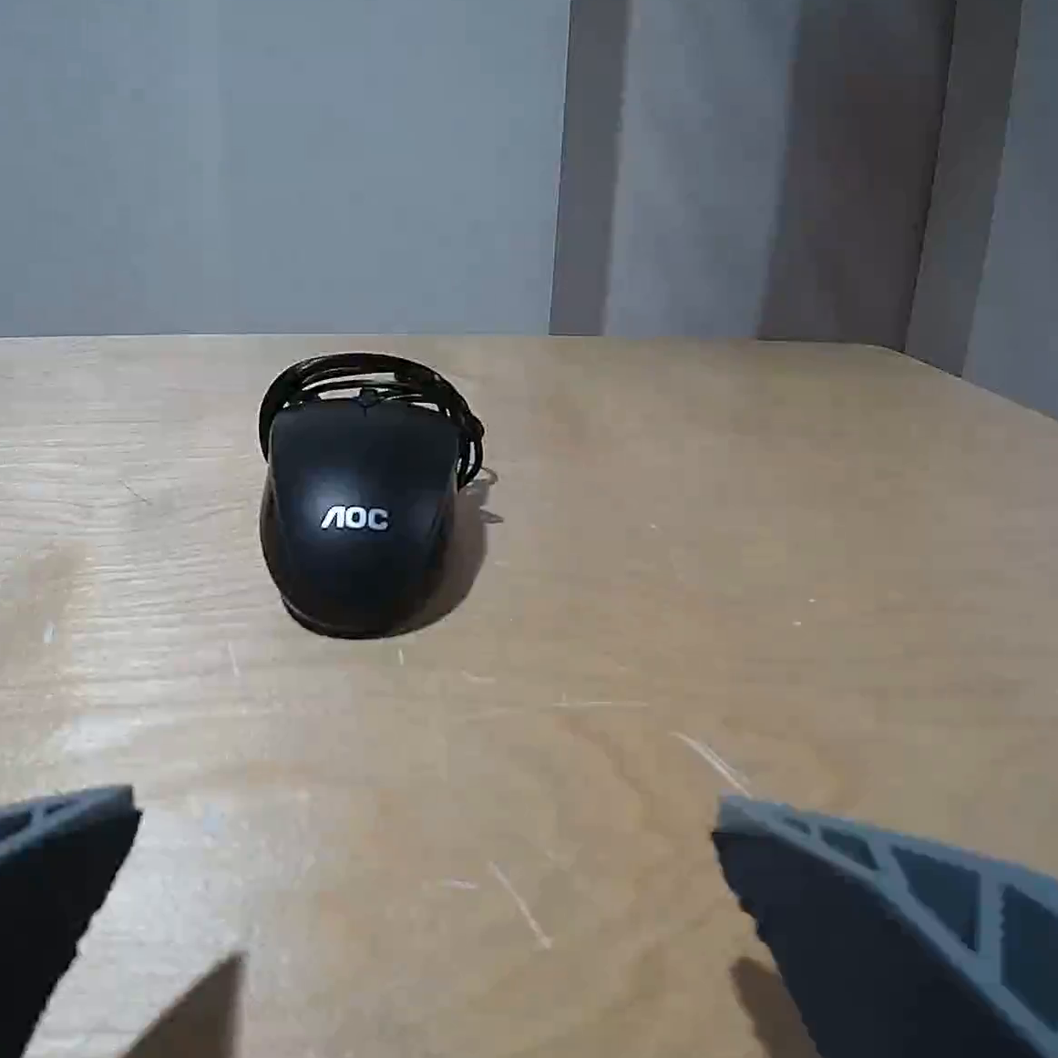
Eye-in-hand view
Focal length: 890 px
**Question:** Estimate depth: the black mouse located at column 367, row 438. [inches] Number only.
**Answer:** 10.0

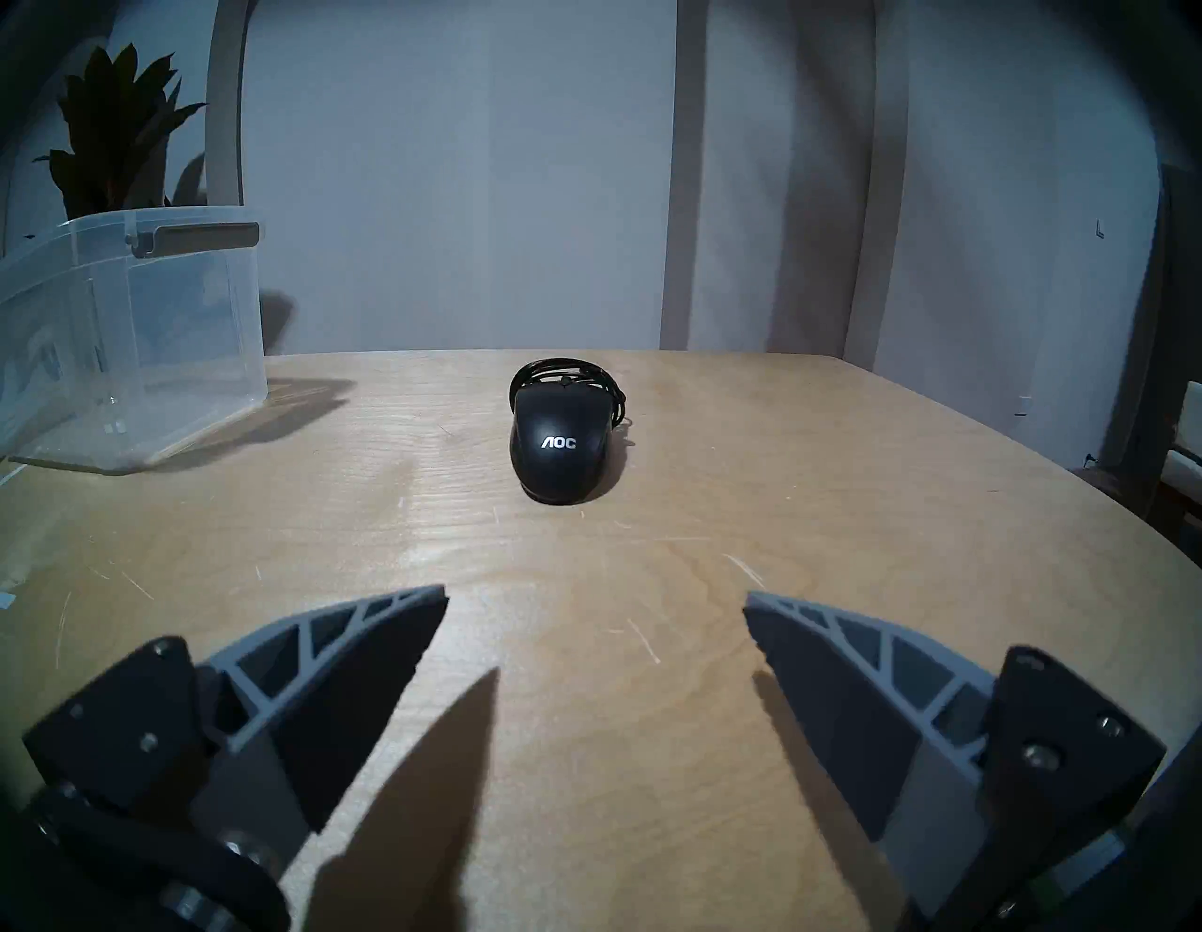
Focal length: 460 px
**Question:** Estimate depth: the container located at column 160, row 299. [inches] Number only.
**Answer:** 9.6

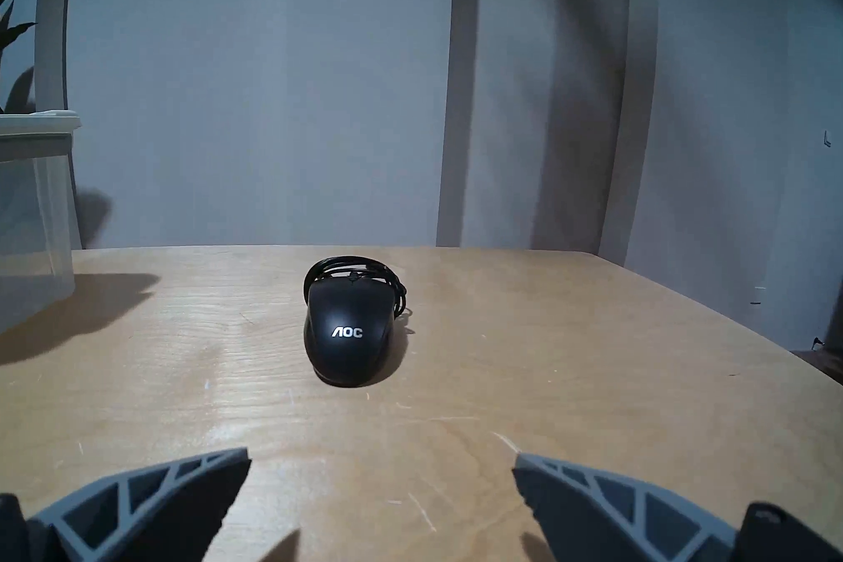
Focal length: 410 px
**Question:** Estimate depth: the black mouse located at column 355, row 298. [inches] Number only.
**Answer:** 9.9

